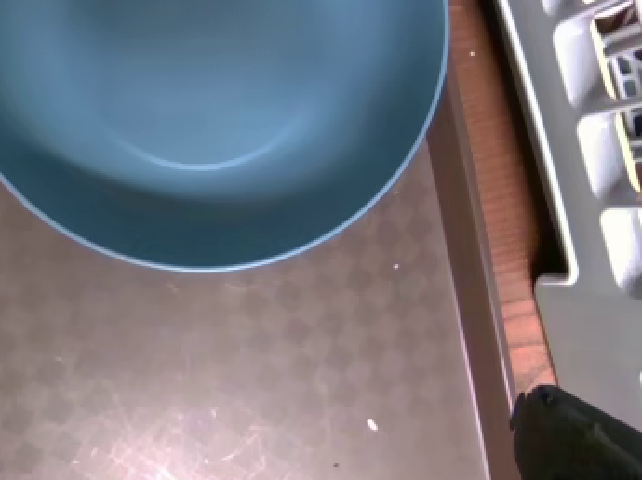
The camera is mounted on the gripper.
sideways move to the brown serving tray at x=267, y=402 = 1.1 cm right.
gripper tip distance to the pale blue bowl at x=192, y=32 = 22.1 cm.
